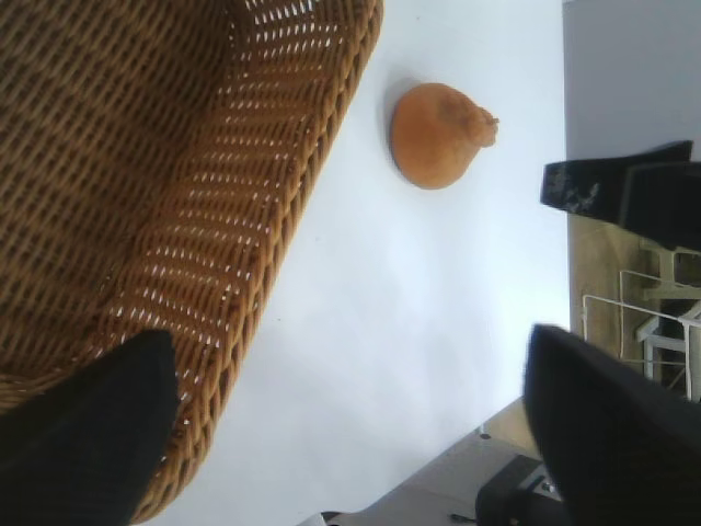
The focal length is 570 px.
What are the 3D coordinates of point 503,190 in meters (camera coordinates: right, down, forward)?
(0.148, -0.059, 0.574)

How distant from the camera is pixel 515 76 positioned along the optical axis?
22.55 inches

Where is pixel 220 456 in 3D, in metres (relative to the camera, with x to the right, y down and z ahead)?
(-0.086, 0.131, 0.357)

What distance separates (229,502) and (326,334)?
0.414 ft

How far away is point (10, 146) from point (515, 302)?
49.3 centimetres

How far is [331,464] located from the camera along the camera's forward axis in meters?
0.43

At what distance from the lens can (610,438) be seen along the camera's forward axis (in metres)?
0.09

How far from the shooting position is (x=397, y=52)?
0.45 m

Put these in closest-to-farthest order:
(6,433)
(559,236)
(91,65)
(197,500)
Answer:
(6,433) → (91,65) → (197,500) → (559,236)

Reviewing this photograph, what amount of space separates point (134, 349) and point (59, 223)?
18.7 cm

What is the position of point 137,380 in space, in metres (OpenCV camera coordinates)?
(-0.040, 0.024, 0.103)

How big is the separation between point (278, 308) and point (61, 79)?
18.7 cm

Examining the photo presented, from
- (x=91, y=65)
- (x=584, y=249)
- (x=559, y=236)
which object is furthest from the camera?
(x=584, y=249)

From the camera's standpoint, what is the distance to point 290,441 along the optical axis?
39.8 cm

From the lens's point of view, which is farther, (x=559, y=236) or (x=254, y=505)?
(x=559, y=236)

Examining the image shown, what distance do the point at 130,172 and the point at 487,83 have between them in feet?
1.20

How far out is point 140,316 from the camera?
274mm

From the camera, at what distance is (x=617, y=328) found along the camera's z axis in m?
2.81

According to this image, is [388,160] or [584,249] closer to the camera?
[388,160]

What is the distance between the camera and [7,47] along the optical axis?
245 mm

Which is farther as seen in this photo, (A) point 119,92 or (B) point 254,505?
(B) point 254,505

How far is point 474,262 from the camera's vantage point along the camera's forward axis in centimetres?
54.7

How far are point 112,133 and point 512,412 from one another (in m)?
0.50
